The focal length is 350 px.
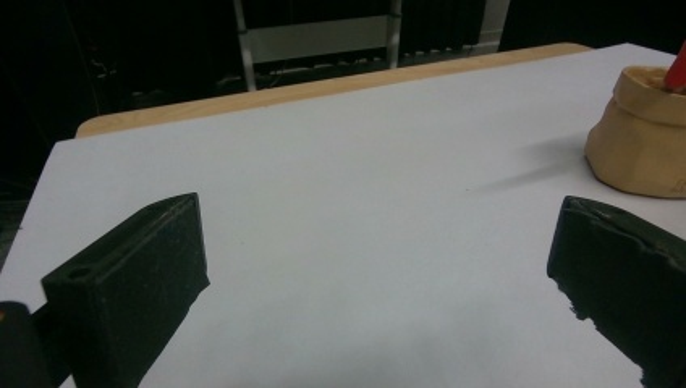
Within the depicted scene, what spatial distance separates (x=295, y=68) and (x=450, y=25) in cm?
117.4

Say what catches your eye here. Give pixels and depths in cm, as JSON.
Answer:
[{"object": "pot", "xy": [644, 134], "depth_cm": 23.8}]

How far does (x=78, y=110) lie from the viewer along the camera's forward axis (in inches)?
45.33

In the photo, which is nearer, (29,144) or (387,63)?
(29,144)

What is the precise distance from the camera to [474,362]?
167 millimetres

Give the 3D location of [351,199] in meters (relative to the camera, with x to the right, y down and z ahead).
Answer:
(0.007, 0.004, 0.263)

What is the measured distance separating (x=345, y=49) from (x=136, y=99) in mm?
1048

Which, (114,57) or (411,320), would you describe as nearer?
(411,320)

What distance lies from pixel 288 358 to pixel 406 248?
0.321 feet

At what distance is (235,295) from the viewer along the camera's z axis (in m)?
0.198

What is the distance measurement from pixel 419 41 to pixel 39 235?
2.584m

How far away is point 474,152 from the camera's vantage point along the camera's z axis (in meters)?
0.314

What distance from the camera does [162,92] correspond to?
5.436 ft

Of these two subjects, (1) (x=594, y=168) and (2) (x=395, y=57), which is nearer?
(1) (x=594, y=168)

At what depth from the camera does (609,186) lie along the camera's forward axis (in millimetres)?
273

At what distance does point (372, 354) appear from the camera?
0.560 ft

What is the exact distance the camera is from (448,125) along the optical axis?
35.4 centimetres

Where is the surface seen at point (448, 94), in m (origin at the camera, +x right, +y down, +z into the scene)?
(0.125, -0.118, 0.414)
